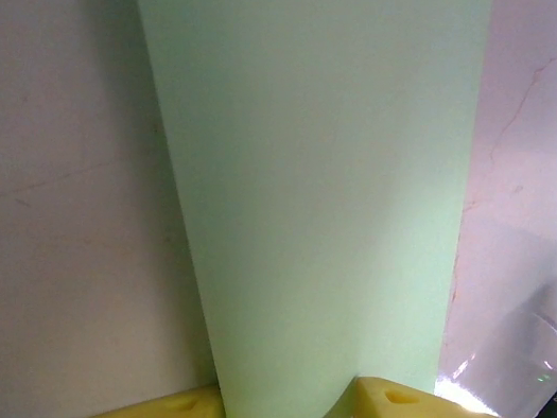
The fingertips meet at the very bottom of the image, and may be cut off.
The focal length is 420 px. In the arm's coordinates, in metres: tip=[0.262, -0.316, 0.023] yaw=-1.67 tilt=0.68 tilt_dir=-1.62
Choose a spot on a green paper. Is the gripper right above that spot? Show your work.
Green paper: at (319, 108)
Where the gripper would land: (282, 397)
Offset right in the picture ≈ 0.013 m
Offset up in the picture ≈ 0.062 m
Picture right, in the arm's axes = (cos(yaw), sin(yaw)) = (cos(-1.67), sin(-1.67)) = (-0.099, -0.995)
Picture up, in the arm's axes = (-sin(yaw), cos(yaw)) = (0.995, -0.099)
Move = offset right × picture right + offset up × picture up = 0.013 × (-0.099, -0.995) + 0.062 × (0.995, -0.099) = (0.060, -0.019) m
Target = tip + move = (0.262, -0.316) + (0.060, -0.019) = (0.322, -0.335) m
Distance to move = √(0.060² + (-0.019)²) = 0.063 m
Lined up (within 0.02 m)? 0.063 ≥ 0.02, so no
